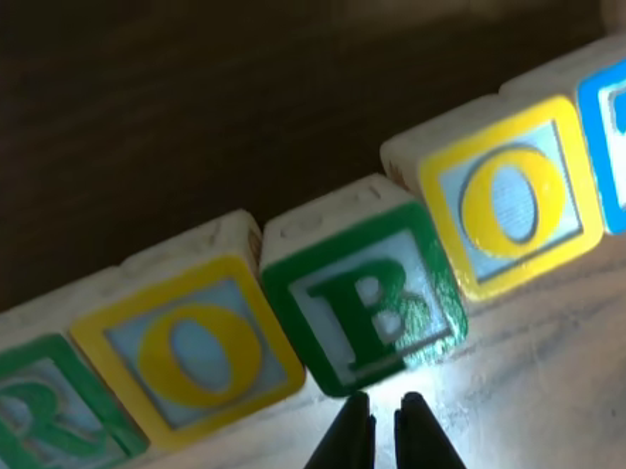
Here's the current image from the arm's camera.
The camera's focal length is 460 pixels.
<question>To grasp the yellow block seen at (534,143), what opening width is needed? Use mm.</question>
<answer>The yellow block seen at (534,143): about 29 millimetres.</answer>
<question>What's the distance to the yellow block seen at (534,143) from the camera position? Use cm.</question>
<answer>It's about 7.9 centimetres away.</answer>
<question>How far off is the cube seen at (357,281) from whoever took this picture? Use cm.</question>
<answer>7.8 centimetres or so.</answer>
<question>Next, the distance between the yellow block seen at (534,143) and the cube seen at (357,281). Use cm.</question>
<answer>I'd say 3.8 centimetres.</answer>
